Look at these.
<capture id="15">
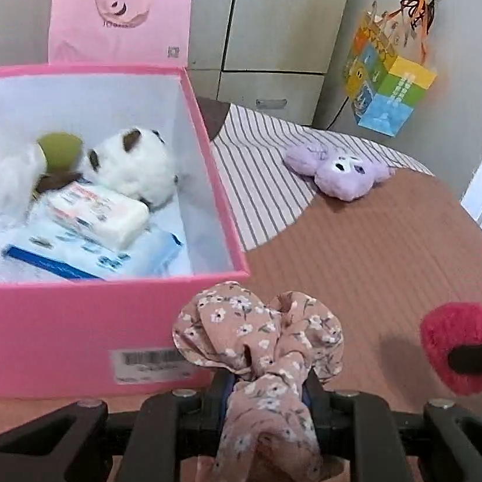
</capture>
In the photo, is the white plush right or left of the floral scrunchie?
left
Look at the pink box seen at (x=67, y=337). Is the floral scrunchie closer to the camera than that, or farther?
closer
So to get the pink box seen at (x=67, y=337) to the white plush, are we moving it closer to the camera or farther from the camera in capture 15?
farther
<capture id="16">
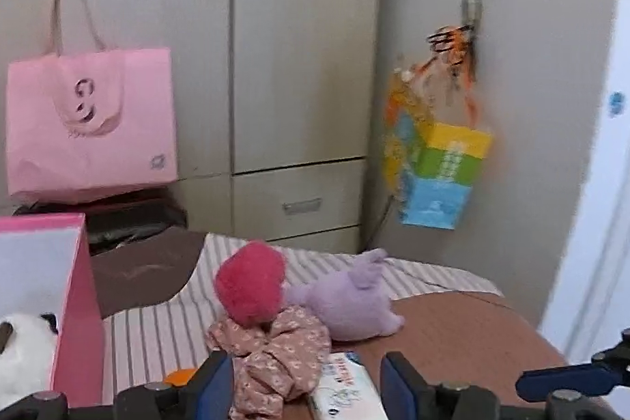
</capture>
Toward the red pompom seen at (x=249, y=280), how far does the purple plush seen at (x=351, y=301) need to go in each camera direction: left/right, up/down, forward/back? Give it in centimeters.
left 7.1, then up 1.6, then back 1.4
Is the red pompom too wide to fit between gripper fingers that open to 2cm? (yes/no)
yes
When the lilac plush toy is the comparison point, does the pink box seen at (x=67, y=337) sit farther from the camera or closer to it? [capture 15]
closer
